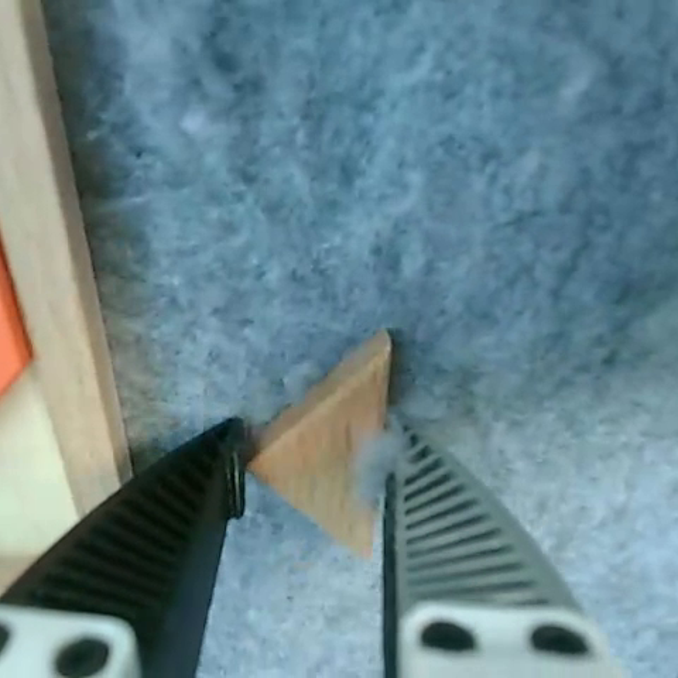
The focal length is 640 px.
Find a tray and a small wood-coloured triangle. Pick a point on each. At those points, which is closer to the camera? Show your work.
Tray: at (31, 226), depth ≈ 8.6 cm
Small wood-coloured triangle: at (328, 437), depth ≈ 11.1 cm
Comparison: 8.6 < 11.1
Answer: tray
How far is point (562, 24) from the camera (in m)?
0.084
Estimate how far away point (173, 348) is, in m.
0.108
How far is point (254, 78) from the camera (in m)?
0.086
